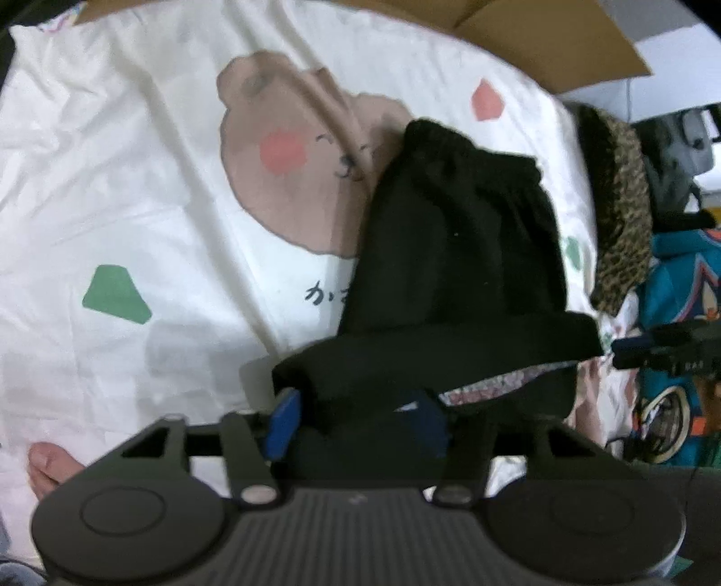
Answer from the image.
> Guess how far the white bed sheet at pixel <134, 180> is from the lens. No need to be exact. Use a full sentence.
The white bed sheet at pixel <134, 180> lies at roughly 193mm from the camera.
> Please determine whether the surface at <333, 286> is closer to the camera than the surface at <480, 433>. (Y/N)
N
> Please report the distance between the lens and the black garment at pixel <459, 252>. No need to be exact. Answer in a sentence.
The distance between the camera and the black garment at pixel <459, 252> comes out to 266mm.
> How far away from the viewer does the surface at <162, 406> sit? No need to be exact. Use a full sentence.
In camera coordinates, the surface at <162, 406> has a depth of 211mm.
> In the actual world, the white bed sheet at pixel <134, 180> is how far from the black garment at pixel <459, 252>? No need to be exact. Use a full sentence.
The segment joining the white bed sheet at pixel <134, 180> and the black garment at pixel <459, 252> has a length of 270mm.
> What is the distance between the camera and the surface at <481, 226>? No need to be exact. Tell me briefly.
The surface at <481, 226> appears at a camera distance of 262mm.
